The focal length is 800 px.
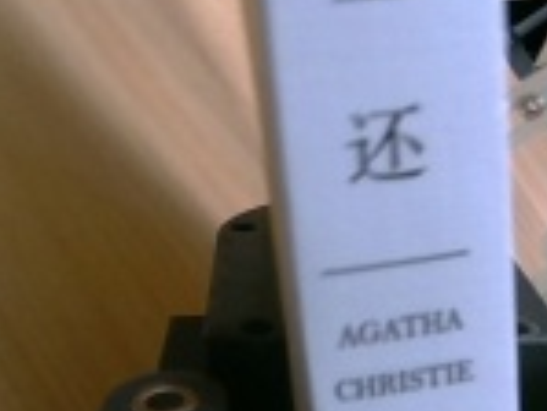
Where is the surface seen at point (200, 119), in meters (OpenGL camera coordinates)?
(-0.020, 0.023, -0.217)

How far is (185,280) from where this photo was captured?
7.05 inches

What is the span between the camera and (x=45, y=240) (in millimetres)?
155

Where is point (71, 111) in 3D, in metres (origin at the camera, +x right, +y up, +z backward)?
(-0.045, 0.021, -0.179)

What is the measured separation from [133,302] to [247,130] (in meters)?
0.083

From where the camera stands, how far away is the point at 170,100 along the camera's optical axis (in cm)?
21.2

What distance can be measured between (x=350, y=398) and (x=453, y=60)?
0.026m

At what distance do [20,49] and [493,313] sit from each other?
145mm

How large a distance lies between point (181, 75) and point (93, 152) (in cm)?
5.2

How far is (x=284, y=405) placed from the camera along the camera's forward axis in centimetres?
7.7

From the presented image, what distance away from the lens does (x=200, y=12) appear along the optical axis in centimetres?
24.8

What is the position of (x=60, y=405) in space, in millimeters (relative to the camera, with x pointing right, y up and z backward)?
(-37, -35, -138)

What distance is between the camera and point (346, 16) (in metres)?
0.053

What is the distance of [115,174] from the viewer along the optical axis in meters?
0.180

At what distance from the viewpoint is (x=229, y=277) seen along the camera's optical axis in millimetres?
91

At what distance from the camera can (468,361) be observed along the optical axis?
0.060 m
